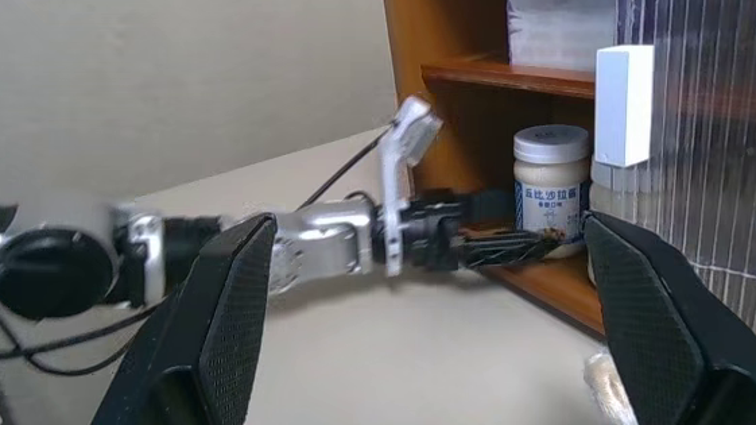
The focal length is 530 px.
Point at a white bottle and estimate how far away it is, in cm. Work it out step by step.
Position in the image: (553, 153)
Opposite edges: (552, 126), (552, 258)
Size in pixels = 258 - 126 = 132 px
Real size ≈ 10.2 cm
Distance from the camera = focal length * real size / size in pixels = 530 * 10.2 / 132 = 41.0 cm
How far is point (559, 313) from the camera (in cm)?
38.7
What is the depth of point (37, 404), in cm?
90.8
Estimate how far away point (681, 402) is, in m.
0.071
